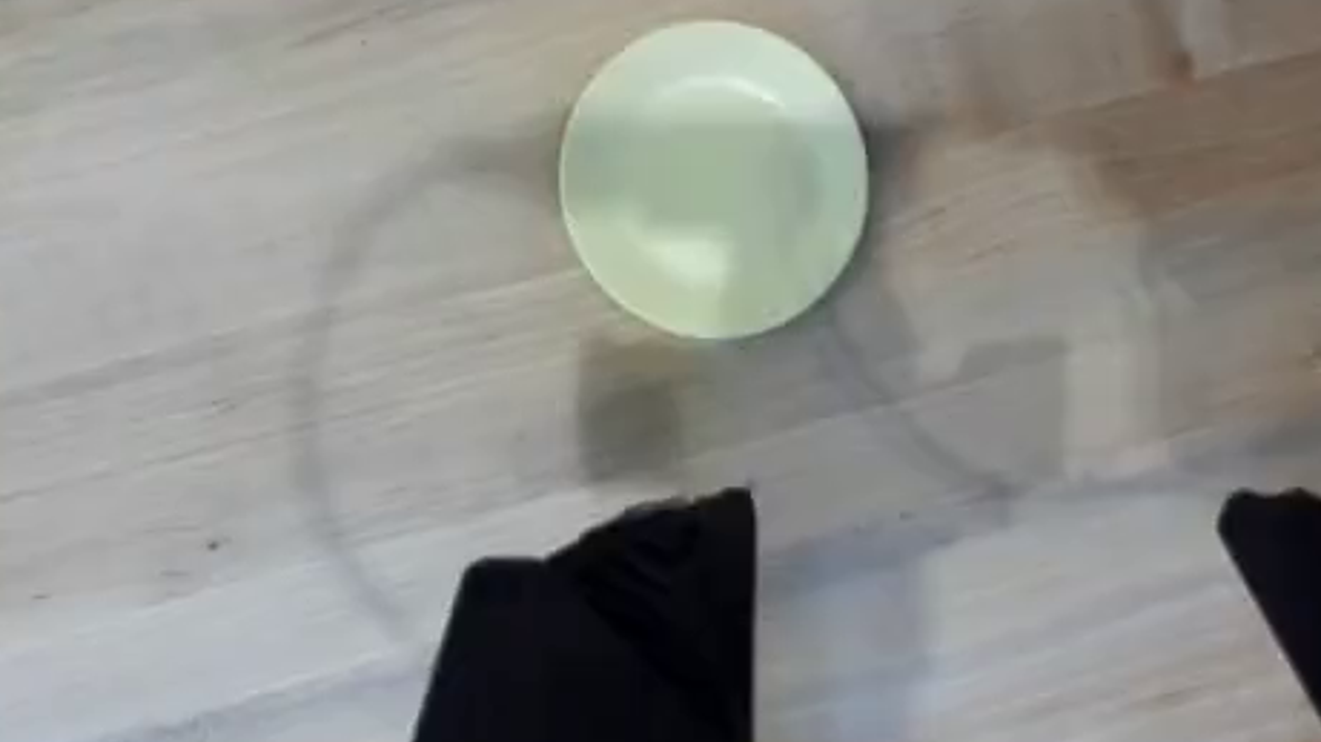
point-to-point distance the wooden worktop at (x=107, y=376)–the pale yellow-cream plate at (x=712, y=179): 0.237 m
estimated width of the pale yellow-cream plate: 0.116 m
